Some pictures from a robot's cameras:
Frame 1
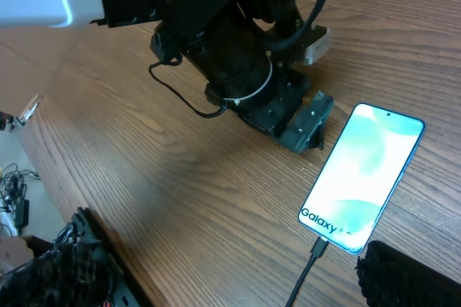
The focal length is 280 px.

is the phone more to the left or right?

right

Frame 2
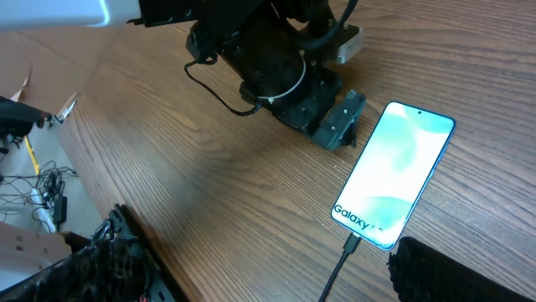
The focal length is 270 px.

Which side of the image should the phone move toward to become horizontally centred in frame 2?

left

